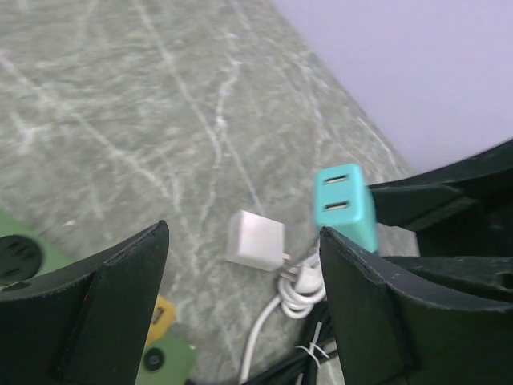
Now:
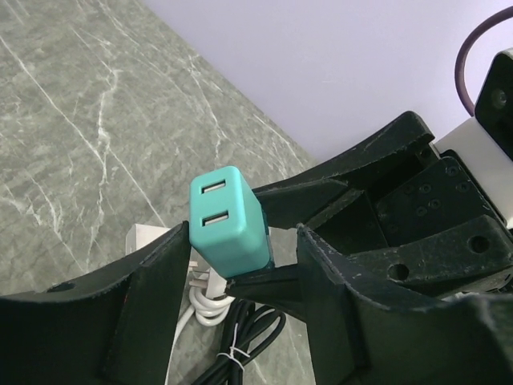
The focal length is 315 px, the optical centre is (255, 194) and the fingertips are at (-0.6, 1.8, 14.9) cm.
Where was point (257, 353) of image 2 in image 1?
[334, 356]
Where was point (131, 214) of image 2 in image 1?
[237, 200]
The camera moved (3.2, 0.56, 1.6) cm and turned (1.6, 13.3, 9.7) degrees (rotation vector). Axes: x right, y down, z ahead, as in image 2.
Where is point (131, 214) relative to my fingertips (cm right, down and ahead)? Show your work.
In image 1: (237, 200)
Lens distortion: small
With the camera's turn undone = (237, 200) rotated by (-1.6, -13.3, -9.7) degrees = (164, 219)
Shift in x = 164 - 131 = 33 px
Pixels from centre = 164 - 255 = -91 px
Depth = (focal length * move right - pixels from centre * move ahead) / shift = (315 * 3.2 - (-91) * 1.6) / 33 = (1008 - (-145.6)) / 33 = 1153.6 / 33 = 35.0 cm
Right of the camera = (x - centre x) * depth / focal length = (131 - 255) * 35.0 / 315 = -13.8 cm
Down from the camera = (y - centre y) * depth / focal length = (214 - 194) * 35.0 / 315 = 2.2 cm
Offset = (right, down, depth) - fingertips = (-13.8, 2.2, 35.0) - (-0.6, 1.8, 14.9) = (-13.2, 0.4, 20.1) cm
Would closing now pinch that exact spot? no
